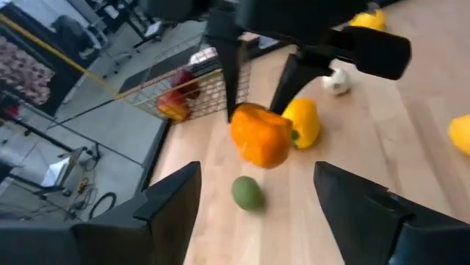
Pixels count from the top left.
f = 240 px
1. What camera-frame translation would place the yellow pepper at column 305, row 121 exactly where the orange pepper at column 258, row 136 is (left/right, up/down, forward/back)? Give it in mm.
left 93 / down 21 / back 232
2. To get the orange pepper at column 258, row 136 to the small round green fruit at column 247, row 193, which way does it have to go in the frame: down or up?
down
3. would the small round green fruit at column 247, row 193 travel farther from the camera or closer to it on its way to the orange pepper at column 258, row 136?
closer
